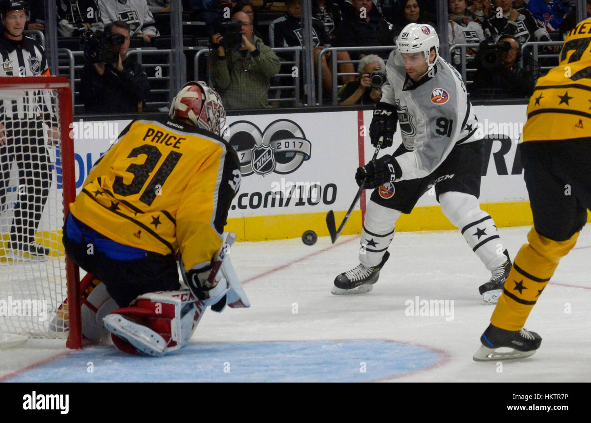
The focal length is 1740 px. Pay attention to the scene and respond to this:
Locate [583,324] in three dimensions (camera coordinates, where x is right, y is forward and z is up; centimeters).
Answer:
(115, 695, -45)

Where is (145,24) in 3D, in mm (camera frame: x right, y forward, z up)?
(-1154, 13367, 1439)

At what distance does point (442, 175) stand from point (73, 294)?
101 inches

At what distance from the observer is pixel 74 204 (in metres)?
6.16

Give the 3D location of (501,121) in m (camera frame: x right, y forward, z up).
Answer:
(1.55, 13.07, 0.67)

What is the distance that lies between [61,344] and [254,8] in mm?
7948

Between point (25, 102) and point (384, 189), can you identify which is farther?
point (384, 189)

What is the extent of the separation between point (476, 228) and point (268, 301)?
105 centimetres

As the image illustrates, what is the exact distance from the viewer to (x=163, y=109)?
12820 mm

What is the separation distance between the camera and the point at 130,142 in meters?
6.17

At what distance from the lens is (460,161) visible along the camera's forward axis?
8.29 meters

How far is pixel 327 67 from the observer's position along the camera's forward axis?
43.8 feet

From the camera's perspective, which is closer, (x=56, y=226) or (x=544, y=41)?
(x=56, y=226)

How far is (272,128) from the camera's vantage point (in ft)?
40.5

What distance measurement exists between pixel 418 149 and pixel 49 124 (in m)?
1.88

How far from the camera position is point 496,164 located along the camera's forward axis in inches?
514

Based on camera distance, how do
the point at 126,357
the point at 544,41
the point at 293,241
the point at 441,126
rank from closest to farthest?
the point at 126,357, the point at 441,126, the point at 293,241, the point at 544,41

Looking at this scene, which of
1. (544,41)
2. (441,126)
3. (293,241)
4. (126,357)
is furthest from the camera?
(544,41)

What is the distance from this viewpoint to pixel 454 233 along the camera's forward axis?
12.6 m

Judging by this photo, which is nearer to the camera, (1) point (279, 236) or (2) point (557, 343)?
(2) point (557, 343)

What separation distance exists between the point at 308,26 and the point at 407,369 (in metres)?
7.38

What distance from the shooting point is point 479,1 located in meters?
15.3

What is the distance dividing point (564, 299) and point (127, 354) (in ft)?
8.63
